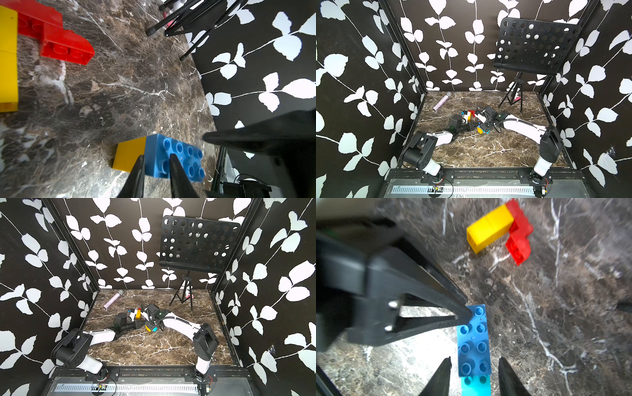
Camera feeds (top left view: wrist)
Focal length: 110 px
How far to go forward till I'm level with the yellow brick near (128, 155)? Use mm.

24 millimetres

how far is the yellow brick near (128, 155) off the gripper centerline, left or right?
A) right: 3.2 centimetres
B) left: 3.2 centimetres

B

